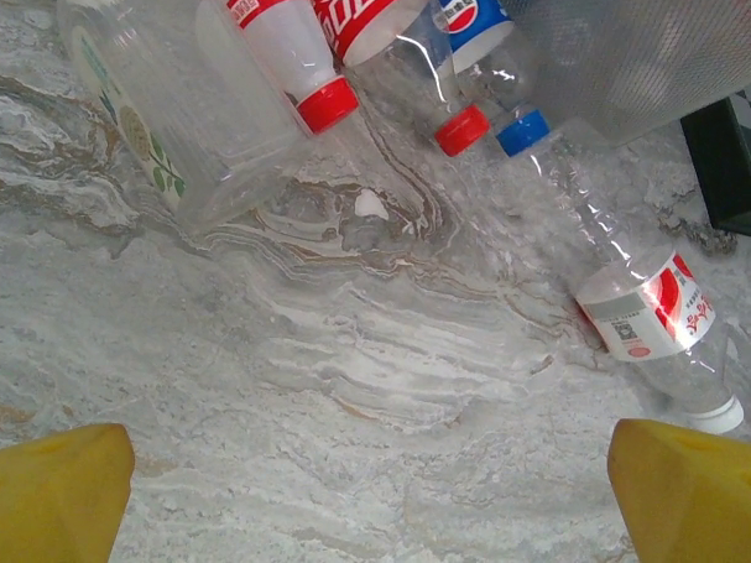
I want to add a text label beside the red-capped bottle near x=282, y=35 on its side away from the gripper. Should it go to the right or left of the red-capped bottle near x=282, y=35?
Left
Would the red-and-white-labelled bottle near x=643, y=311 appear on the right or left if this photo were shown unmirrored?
Right
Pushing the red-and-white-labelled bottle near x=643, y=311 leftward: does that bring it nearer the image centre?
Yes
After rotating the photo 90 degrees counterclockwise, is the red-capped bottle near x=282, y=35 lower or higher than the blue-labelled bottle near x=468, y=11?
Lower
